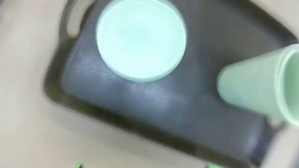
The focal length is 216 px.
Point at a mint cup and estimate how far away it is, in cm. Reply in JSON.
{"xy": [269, 89], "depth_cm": 18.7}
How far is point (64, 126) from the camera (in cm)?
32.4
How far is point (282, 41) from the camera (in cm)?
34.2
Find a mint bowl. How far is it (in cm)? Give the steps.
Pixel: (140, 35)
Endpoints: (95, 36), (187, 36)
Apparent span = 187 − 95 = 92 px
True span ≈ 11.9 cm
Distance from the camera = focal length × true span / apparent span = 216 × 11.9 / 92 = 27.9 cm
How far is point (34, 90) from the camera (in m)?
0.312
